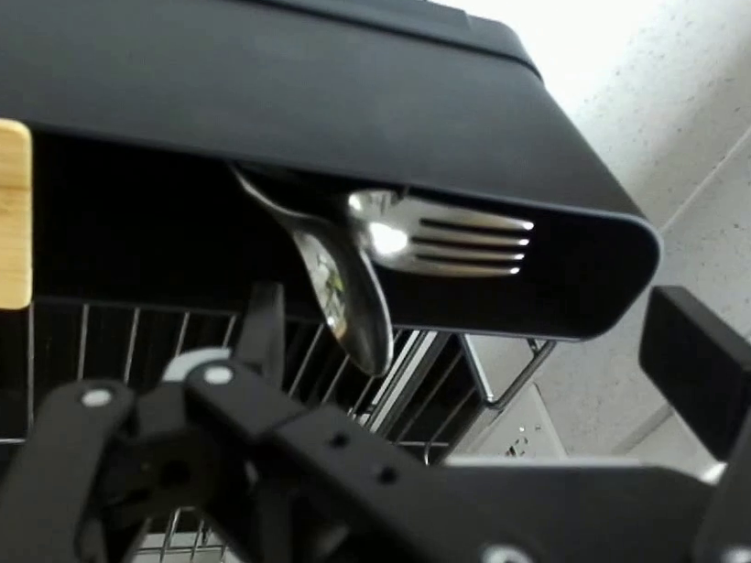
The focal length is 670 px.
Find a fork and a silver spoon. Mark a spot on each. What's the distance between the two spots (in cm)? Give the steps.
Fork: at (450, 237), depth ≈ 19.6 cm
Silver spoon: at (344, 298), depth ≈ 20.7 cm
Gap across the image ≈ 3.6 cm
Depth gap = 20.7 - 19.6 = 1.1 cm
Total distance = sqrt(gap across the image^2 + depth gap^2) = sqrt(3.6^2 + 1.1^2) = 3.8 cm
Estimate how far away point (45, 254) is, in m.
0.195
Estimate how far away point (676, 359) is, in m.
0.144
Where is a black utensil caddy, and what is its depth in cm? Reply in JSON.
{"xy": [257, 78], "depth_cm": 20.4}
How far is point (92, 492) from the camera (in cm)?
8.7
